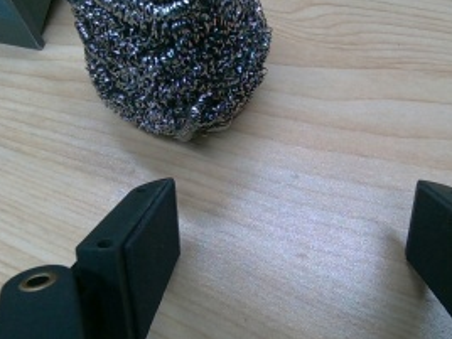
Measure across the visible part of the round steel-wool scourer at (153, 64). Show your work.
Physical size ~ 5.2 cm
Opposite edges: (86, 64), (262, 64)
Size in the image = 262 - 86 = 176 px
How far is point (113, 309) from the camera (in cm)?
6.5
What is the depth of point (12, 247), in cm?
10.6
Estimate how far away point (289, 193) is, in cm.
11.6
